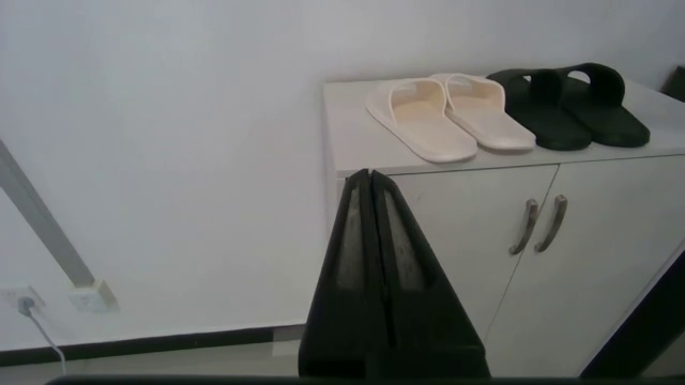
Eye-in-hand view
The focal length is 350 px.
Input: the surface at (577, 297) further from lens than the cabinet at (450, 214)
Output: Yes.
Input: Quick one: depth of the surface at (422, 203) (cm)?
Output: About 35.5 cm.
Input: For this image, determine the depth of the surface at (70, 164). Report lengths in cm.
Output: About 54.7 cm from the camera.
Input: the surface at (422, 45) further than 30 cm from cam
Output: Yes.
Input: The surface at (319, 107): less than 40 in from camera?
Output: Yes.
